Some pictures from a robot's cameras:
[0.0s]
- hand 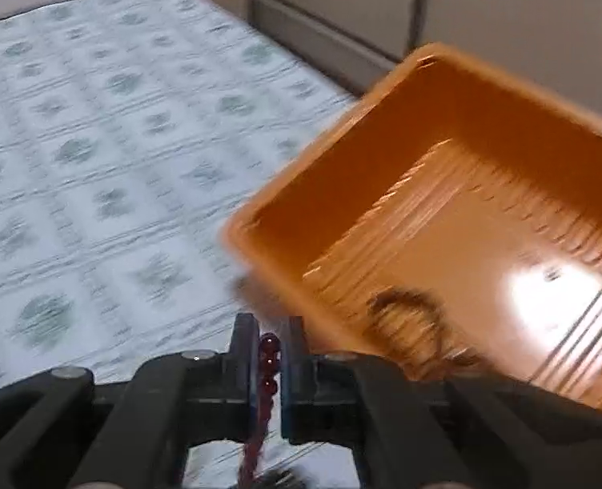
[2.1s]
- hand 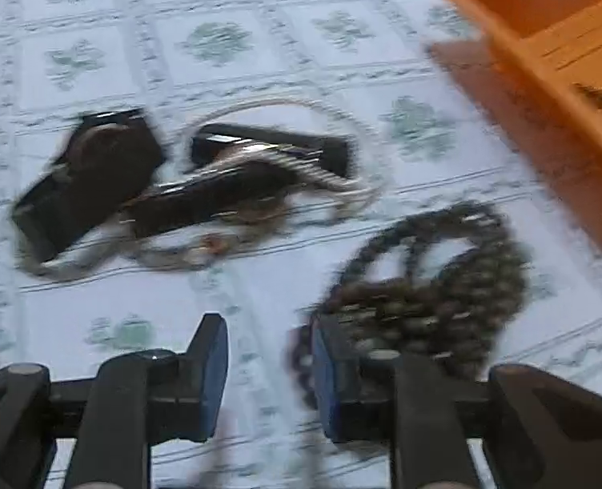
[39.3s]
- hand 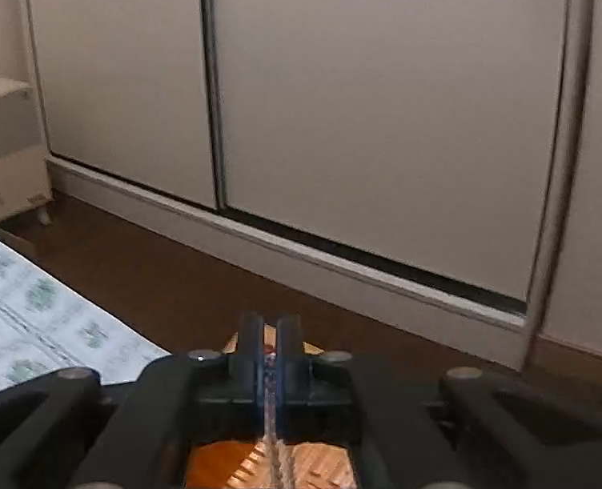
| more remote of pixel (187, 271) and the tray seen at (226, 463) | pixel (187, 271) |
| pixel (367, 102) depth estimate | 121.7 centimetres |
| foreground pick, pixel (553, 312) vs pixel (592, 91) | pixel (592, 91) |
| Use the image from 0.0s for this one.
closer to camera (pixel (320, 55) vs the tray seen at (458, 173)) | the tray seen at (458, 173) |
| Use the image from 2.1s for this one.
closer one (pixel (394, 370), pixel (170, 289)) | pixel (394, 370) |
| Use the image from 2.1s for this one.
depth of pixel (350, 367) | 10.5 centimetres |
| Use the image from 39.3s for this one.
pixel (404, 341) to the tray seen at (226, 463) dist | 100.8 centimetres |
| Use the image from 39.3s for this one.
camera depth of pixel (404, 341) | 133.1 centimetres |
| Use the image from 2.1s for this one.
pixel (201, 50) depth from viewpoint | 33.1 centimetres |
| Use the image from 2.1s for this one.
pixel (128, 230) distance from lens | 23.8 centimetres |
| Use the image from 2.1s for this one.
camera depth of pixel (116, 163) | 22.1 centimetres |
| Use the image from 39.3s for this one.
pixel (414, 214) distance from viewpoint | 127.8 centimetres |
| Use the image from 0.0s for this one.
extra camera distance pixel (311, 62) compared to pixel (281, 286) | 155.5 centimetres |
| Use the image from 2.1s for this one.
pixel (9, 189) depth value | 24.4 centimetres |
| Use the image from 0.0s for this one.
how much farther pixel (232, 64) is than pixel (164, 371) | 56.8 centimetres |
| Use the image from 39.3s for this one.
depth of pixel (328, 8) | 117.0 centimetres |
